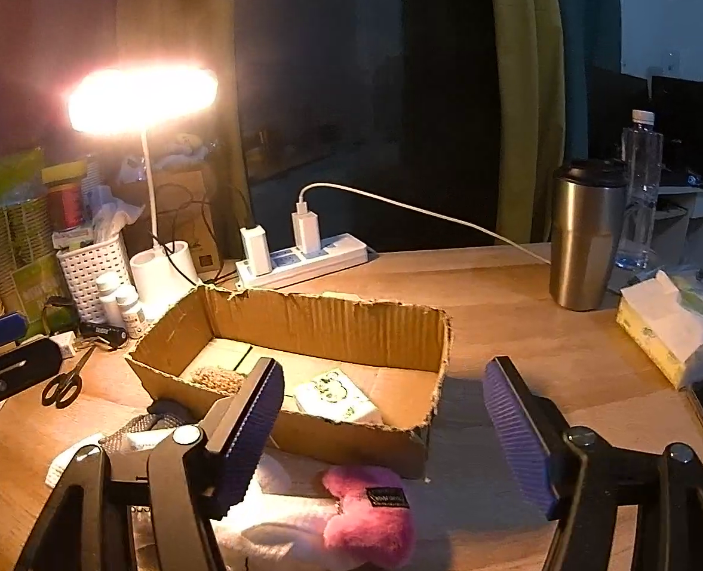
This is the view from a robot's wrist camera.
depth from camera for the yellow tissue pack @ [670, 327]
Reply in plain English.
The range from the camera to the yellow tissue pack @ [670, 327] is 23.8 centimeters.
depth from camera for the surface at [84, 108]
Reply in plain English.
The range from the camera to the surface at [84, 108] is 24.4 centimeters.
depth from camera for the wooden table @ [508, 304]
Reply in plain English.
The range from the camera to the wooden table @ [508, 304] is 40.7 centimeters.
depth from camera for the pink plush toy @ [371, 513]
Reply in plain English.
The range from the camera to the pink plush toy @ [371, 513] is 17.9 centimeters.
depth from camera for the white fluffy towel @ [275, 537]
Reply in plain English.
The range from the camera to the white fluffy towel @ [275, 537] is 15.5 centimeters.
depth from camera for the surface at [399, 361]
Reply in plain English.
The range from the camera to the surface at [399, 361] is 32.6 centimeters.
